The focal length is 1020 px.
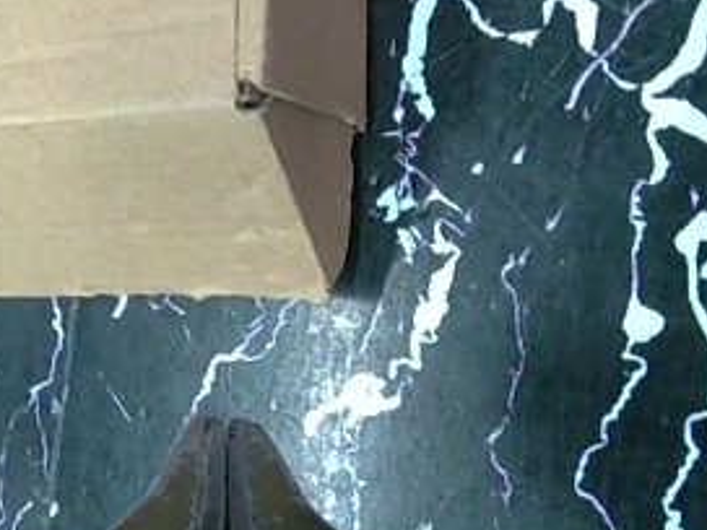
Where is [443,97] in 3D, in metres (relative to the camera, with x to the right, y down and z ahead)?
(0.017, -0.033, 0.210)

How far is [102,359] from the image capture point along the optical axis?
23.6 centimetres

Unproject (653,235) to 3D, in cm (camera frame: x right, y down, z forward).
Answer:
(5.5, -0.5, 19.5)

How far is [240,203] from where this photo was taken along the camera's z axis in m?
0.188

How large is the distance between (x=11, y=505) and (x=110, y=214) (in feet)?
0.303

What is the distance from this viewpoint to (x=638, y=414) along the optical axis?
19.5 cm

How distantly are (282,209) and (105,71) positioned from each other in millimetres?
40

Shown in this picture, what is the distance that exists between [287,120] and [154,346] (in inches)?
3.02

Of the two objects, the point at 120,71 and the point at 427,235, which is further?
the point at 427,235

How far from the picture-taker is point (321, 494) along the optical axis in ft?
0.709

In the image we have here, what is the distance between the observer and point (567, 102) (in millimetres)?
201

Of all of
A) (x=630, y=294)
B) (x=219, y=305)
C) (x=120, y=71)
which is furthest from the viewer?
(x=219, y=305)

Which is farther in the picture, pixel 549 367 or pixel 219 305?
pixel 219 305

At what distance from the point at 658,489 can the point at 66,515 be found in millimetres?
135

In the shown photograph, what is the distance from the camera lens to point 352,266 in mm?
215

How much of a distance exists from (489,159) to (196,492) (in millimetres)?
115

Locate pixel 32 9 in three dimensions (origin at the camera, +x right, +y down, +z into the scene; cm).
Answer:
(-5.8, -4.6, 18.2)

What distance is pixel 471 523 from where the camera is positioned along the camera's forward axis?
0.672ft

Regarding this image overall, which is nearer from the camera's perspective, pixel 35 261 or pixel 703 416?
pixel 703 416

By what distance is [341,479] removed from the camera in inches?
8.45

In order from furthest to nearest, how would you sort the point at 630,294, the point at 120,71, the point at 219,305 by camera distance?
the point at 219,305, the point at 630,294, the point at 120,71

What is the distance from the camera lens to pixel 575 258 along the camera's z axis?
0.200m

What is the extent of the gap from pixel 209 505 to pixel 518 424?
0.352 feet
